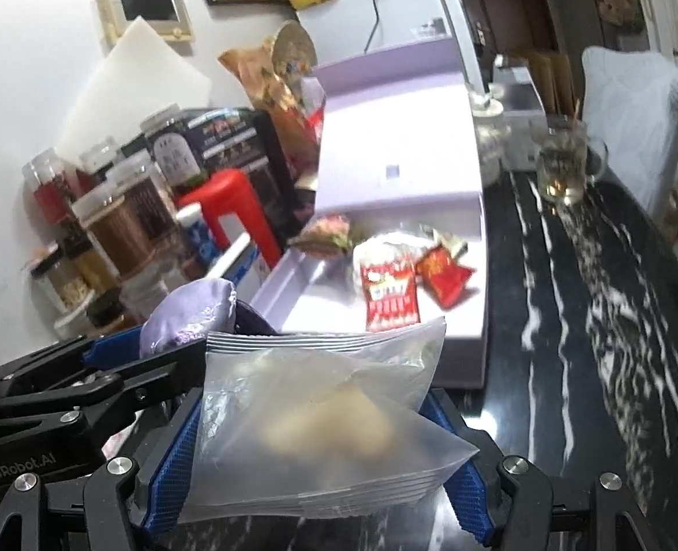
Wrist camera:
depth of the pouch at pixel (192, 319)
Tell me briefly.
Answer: The pouch at pixel (192, 319) lies at roughly 15.0 cm from the camera.
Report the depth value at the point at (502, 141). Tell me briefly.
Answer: The point at (502, 141) sits 46.3 cm from the camera.
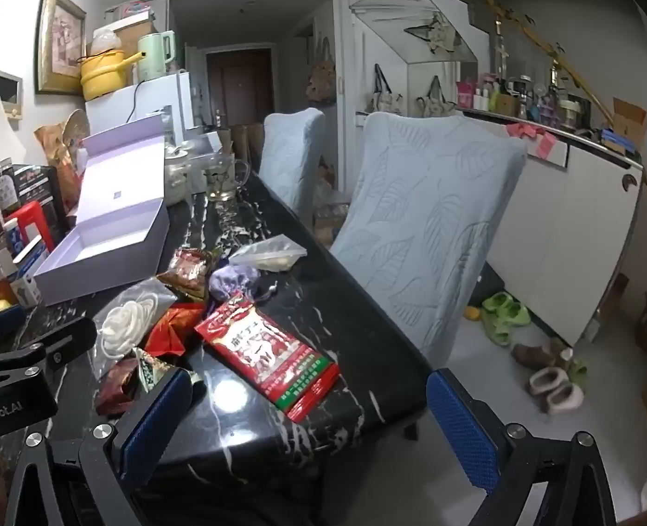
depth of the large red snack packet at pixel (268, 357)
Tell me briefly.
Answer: The large red snack packet at pixel (268, 357) lies at roughly 22.1 cm from the camera.
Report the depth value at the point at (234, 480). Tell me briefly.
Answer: The point at (234, 480) sits 15.5 cm from the camera.
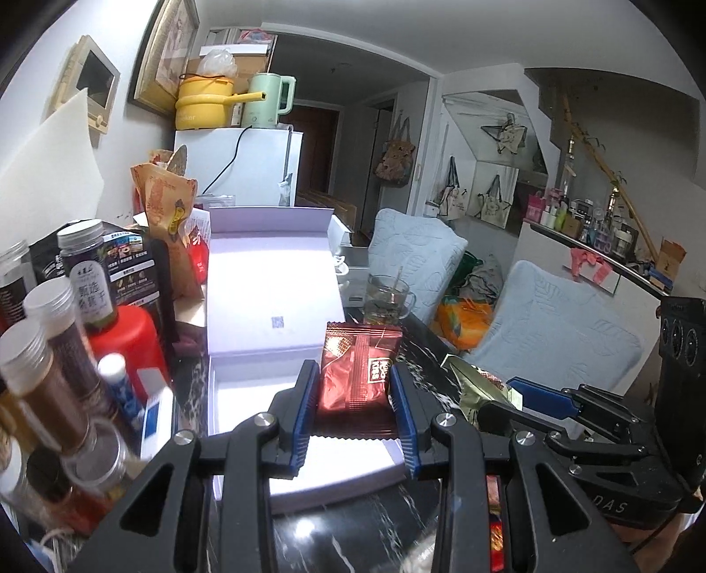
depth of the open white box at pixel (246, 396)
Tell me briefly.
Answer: The open white box at pixel (246, 396) lies at roughly 36.1 cm from the camera.
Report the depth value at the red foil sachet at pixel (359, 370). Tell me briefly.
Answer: The red foil sachet at pixel (359, 370) sits 12.5 cm from the camera.
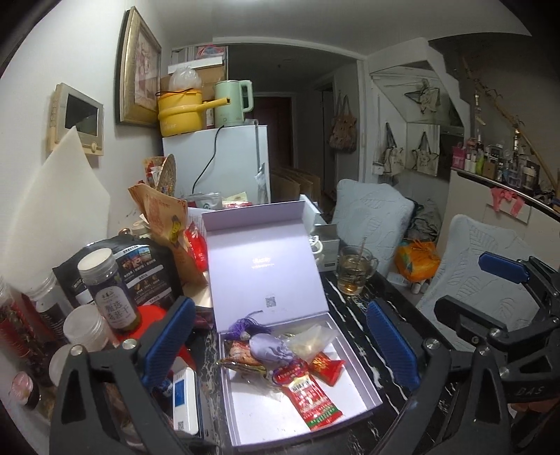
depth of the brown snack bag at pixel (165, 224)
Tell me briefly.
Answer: The brown snack bag at pixel (165, 224) lies at roughly 34.6 cm from the camera.
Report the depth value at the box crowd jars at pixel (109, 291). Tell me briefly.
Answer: The box crowd jars at pixel (109, 291) sits 20.2 cm from the camera.
